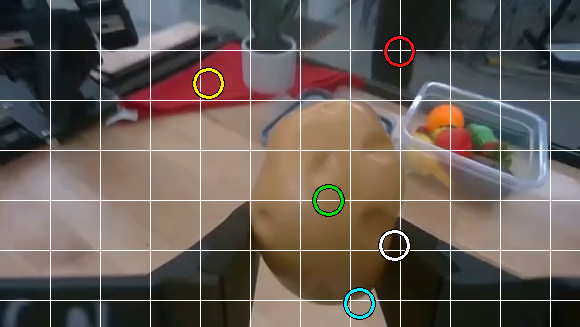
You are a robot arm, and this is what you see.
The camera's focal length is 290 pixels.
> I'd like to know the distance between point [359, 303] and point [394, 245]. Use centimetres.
24.3
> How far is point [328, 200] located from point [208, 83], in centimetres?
52.2
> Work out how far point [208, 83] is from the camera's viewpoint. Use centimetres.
54.8
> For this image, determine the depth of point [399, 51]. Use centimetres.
263.3
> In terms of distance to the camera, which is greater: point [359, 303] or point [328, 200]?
point [359, 303]
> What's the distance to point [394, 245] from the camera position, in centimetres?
8.2
